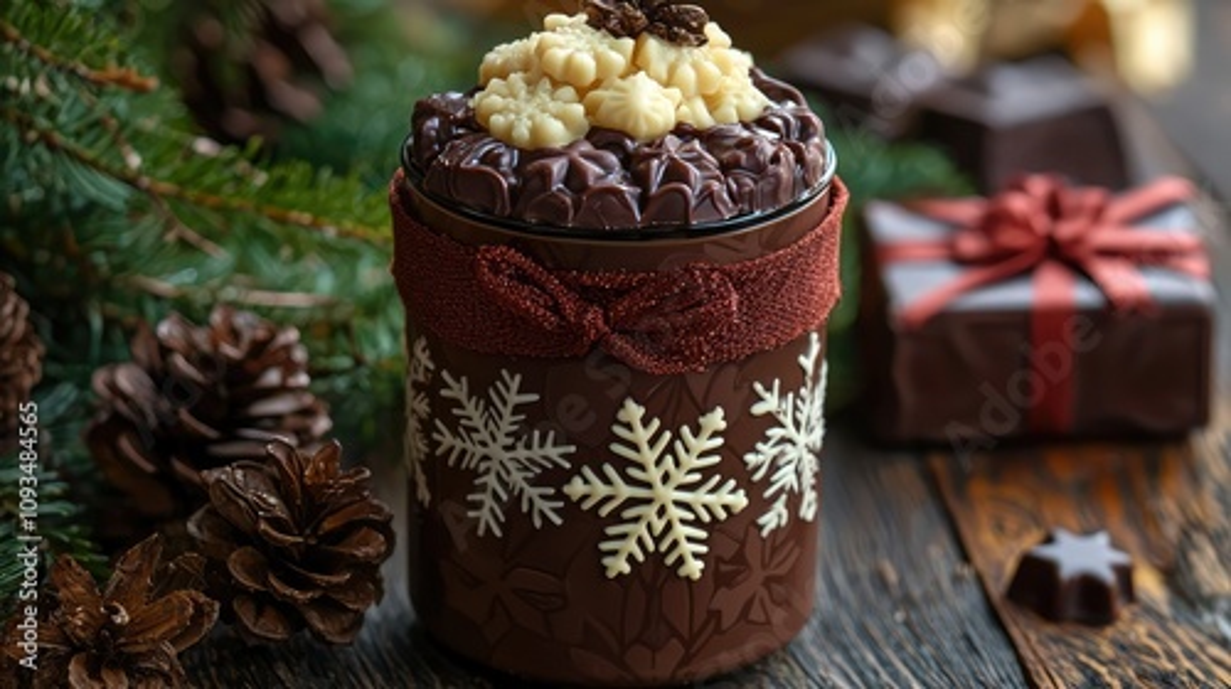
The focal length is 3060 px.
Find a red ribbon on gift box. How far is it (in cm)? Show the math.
Position in the image: (1052, 259)
Endpoints: (882, 262), (1200, 242)
Span in the image = √((1200 - 882)² + (262 - 242)²) = 319 px
Real span ≈ 8.3 cm
Depth = focal length · real span / span in the image = 3060 · 8.3 / 319 = 79.6 cm
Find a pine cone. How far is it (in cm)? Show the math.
Position in the image: (200, 407)
Endpoints: (97, 461), (306, 350)
Span in the image = √((306 - 97)² + (461 - 350)²) = 237 px
Real span ≈ 5.5 cm
Depth = focal length · real span / span in the image = 3060 · 5.5 / 237 = 71.0 cm
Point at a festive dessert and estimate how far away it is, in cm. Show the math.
Position in the image: (1074, 579)
Endpoints: (1013, 577), (1131, 581)
Span in the image = √((1131 - 1013)² + (581 - 577)²) = 118 px
Real span ≈ 2.8 cm
Depth = focal length · real span / span in the image = 3060 · 2.8 / 118 = 72.6 cm
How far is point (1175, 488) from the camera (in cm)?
77.8
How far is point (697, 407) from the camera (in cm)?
65.3
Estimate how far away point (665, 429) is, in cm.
65.2
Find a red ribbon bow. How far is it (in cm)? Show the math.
Position in the image: (616, 301)
Endpoints: (400, 291), (833, 306)
Span in the image = √((833 - 400)² + (306 - 291)²) = 433 px
Real span ≈ 9.1 cm
Depth = focal length · real span / span in the image = 3060 · 9.1 / 433 = 64.3 cm
